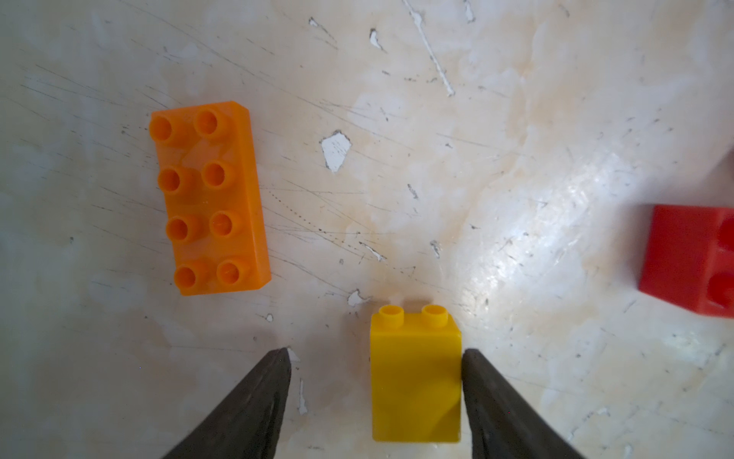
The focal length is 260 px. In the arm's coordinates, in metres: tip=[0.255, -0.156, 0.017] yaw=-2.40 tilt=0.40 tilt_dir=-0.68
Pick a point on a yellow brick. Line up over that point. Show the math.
Yellow brick: pixel (416, 377)
Spot straight below the gripper: (370, 364)
Gap right in the picture ≈ 0.016 m
Gap up in the picture ≈ 0.001 m
Picture right, in the arm's axes = (cos(yaw), sin(yaw)) = (cos(-2.40), sin(-2.40)) = (-0.737, -0.675)
Picture up, in the arm's axes = (-sin(yaw), cos(yaw)) = (0.675, -0.737)
Move = gap right * picture right + gap up * picture up = 0.016 * (-0.737, -0.675) + 0.001 * (0.675, -0.737) = (-0.011, -0.012) m
New position = tip + move = (0.255, -0.156) + (-0.011, -0.012) = (0.244, -0.168) m
Distance to move = sqrt((-0.011)^2 + (-0.012)^2) = 0.016 m
Lined up already (within 0.02 m)? 0.016 < 0.02, so yes
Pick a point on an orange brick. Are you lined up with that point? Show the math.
Orange brick: pixel (211, 198)
Spot straight below the gripper: (370, 364)
Gap right in the picture ≈ -0.056 m
Gap up in the picture ≈ 0.058 m
Picture right, in the arm's axes = (cos(yaw), sin(yaw)) = (cos(-2.40), sin(-2.40)) = (-0.737, -0.675)
Picture up, in the arm's axes = (-sin(yaw), cos(yaw)) = (0.675, -0.737)
Move = gap right * picture right + gap up * picture up = -0.056 * (-0.737, -0.675) + 0.058 * (0.675, -0.737) = (0.080, -0.005) m
New position = tip + move = (0.255, -0.156) + (0.080, -0.005) = (0.335, -0.161) m
Distance to move = sqrt(0.080^2 + (-0.005)^2) = 0.080 m
Lined up (within 0.02 m)? 0.080 >= 0.02, so no
